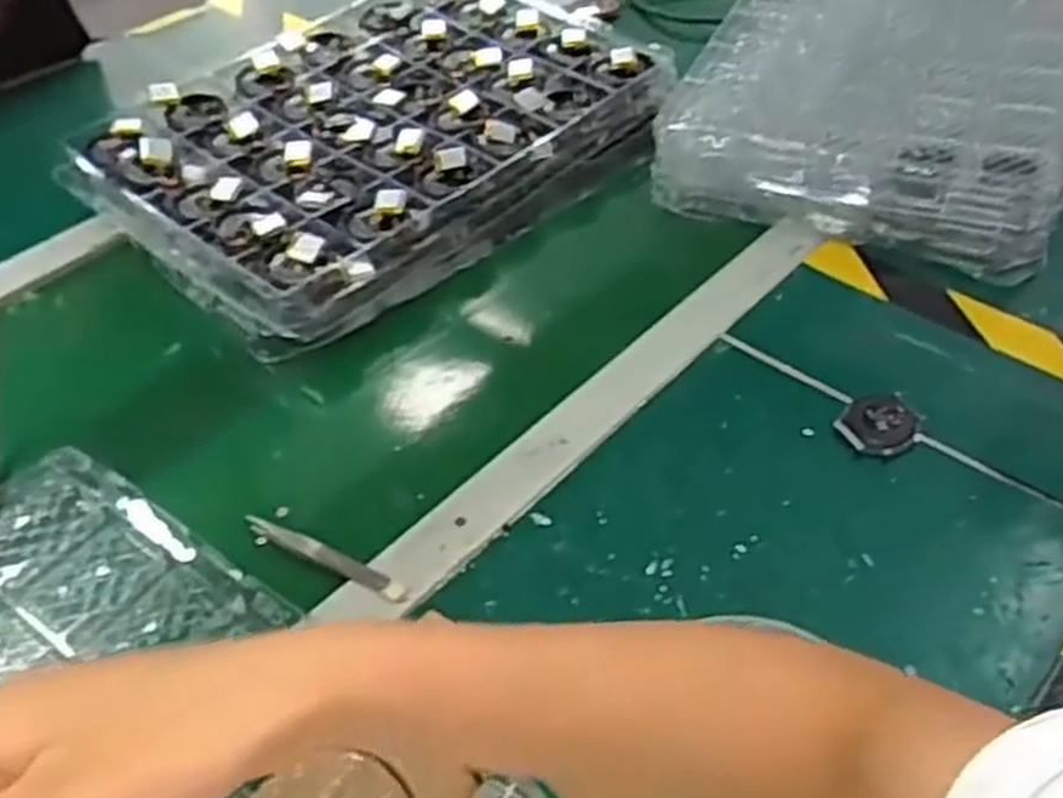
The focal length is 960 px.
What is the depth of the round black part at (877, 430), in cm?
60.1
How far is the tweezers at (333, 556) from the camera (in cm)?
54.5
